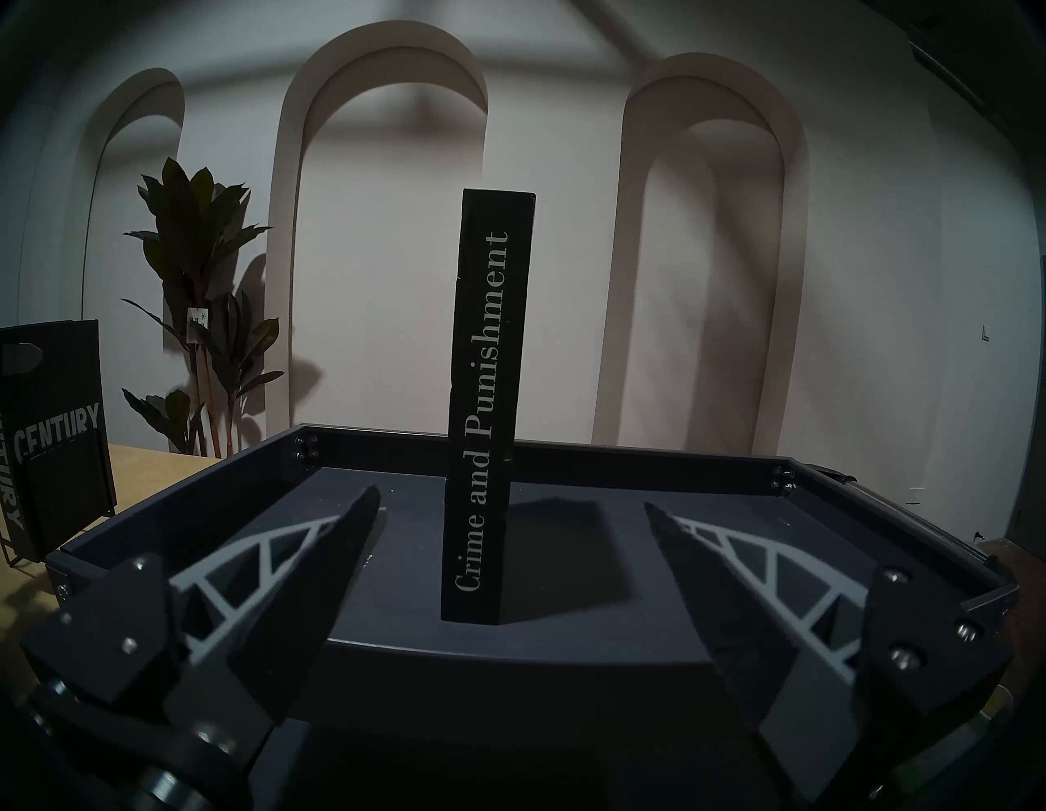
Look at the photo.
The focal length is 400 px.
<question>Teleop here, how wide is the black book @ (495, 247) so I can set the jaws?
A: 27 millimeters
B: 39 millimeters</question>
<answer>B</answer>
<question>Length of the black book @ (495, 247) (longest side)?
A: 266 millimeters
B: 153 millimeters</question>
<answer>A</answer>
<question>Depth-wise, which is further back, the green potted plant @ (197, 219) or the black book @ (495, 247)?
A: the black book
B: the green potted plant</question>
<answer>B</answer>
